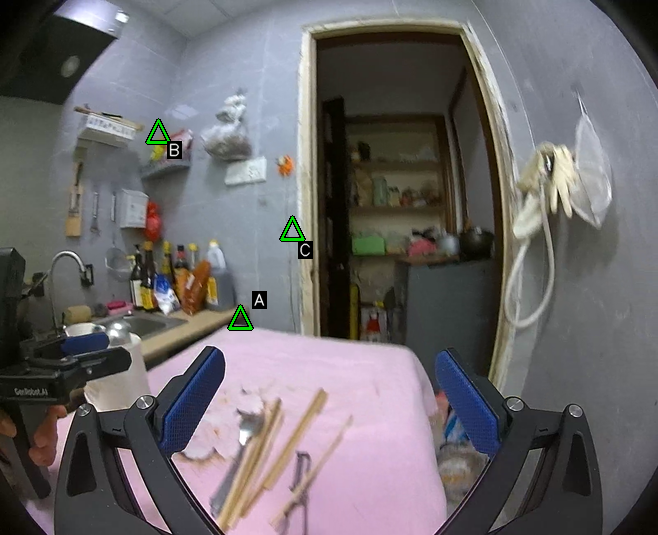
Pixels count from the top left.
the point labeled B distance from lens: 91.5 centimetres
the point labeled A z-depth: 90.9 centimetres
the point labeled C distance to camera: 84.3 centimetres
